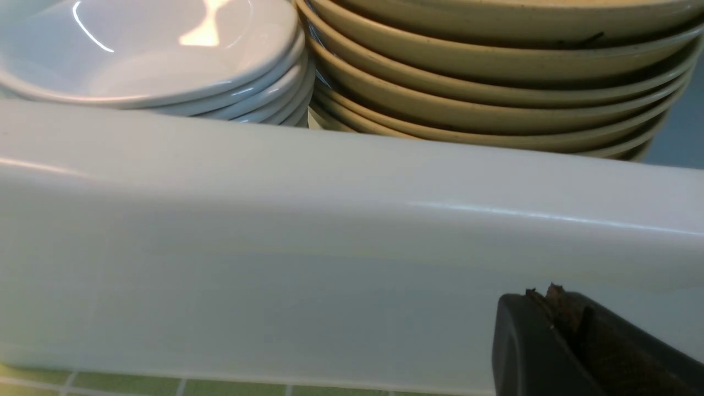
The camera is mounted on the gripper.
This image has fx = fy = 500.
Relative to the camera, is pixel <296, 38> nearer than pixel <524, 208>?
A) No B) Yes
A
Would you say pixel <680, 111> lies more than 100 mm from where the camera is?
A) No B) Yes
B
Where along the depth axis is pixel <126, 283>, counting from the camera?
A) 82 mm B) 170 mm C) 352 mm D) 729 mm
B
